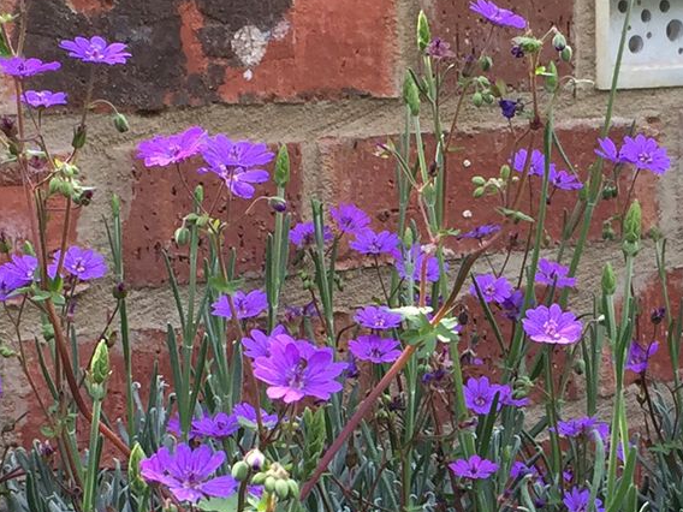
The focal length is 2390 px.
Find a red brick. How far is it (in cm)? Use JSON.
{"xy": [229, 33], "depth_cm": 132.5}
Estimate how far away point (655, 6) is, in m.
1.479
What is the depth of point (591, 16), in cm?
143.4
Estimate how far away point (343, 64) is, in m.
1.361
